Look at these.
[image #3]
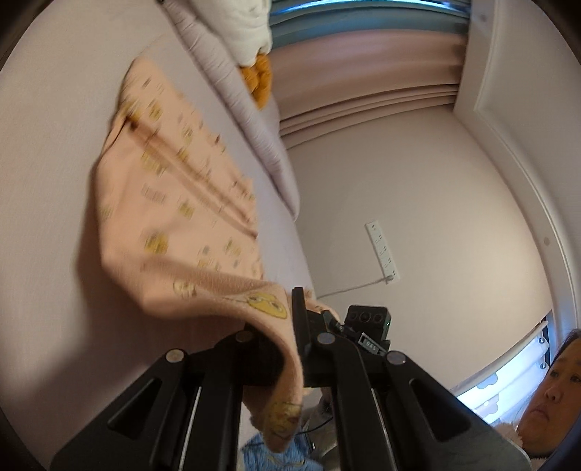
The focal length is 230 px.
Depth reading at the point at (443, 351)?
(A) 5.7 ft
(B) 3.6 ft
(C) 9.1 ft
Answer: (B)
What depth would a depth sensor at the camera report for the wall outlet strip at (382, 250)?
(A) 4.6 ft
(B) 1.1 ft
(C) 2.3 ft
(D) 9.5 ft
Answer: (A)
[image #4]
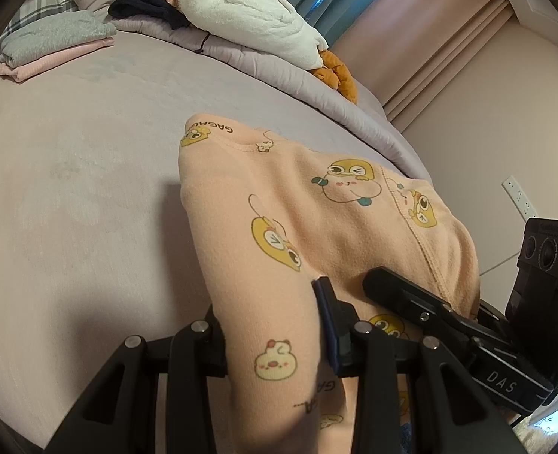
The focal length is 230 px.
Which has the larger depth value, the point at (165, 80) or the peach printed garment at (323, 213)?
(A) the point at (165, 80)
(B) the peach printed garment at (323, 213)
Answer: (A)
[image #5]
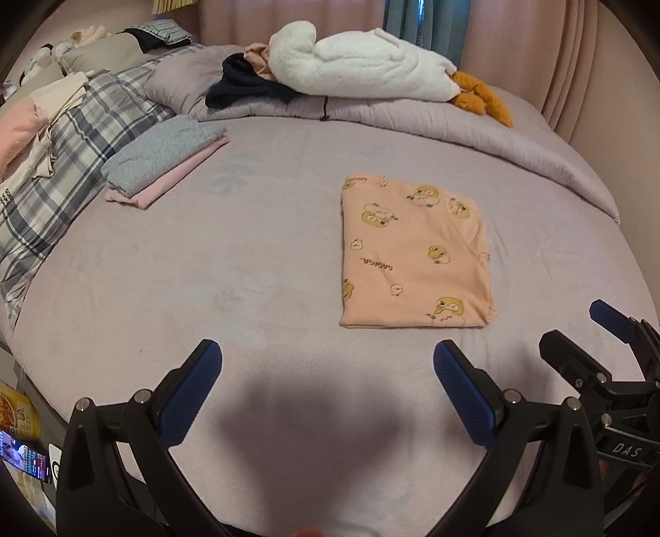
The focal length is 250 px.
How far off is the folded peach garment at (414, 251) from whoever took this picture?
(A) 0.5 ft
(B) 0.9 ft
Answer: (B)
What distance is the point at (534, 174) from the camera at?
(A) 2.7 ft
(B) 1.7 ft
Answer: (B)
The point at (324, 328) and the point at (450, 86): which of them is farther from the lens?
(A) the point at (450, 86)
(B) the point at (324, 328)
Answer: (A)
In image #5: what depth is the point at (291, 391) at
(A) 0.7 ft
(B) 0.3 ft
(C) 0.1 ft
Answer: (A)
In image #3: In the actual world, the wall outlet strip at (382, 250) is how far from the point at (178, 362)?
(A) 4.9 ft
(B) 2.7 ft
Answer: (A)
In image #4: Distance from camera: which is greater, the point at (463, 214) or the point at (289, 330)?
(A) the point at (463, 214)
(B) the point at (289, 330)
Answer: (A)
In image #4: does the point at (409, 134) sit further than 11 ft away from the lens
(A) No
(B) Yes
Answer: (A)
